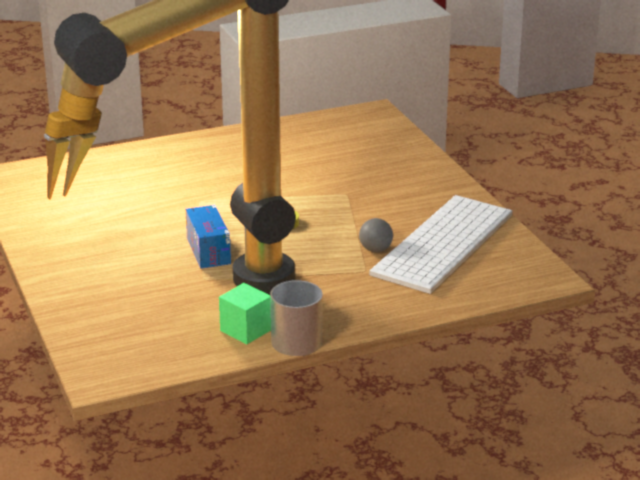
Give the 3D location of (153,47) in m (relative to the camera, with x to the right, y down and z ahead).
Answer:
(-0.612, -0.708, 5.454)

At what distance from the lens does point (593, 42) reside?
5.056 m

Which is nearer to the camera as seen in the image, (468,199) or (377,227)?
(377,227)

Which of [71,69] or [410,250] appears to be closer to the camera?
[71,69]

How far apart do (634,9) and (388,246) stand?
276.0 cm

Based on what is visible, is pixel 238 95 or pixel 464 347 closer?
pixel 464 347

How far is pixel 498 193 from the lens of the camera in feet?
14.571

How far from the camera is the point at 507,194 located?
14.552 ft

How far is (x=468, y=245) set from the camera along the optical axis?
2880mm

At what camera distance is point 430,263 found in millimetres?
2819

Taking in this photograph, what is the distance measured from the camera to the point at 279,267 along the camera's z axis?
9.070 feet

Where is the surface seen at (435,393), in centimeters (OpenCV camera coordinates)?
(27.6, 36.7, 354.3)

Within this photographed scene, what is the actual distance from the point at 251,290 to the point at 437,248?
43.1 centimetres

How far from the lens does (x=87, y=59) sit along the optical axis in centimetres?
233.1

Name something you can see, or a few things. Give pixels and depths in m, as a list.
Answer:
- ball [376, 235]: 2.848 m
- mug [296, 318]: 2.537 m

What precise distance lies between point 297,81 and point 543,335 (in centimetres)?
97.0

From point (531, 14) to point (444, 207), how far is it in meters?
2.054

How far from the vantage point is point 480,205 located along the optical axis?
3.023 metres
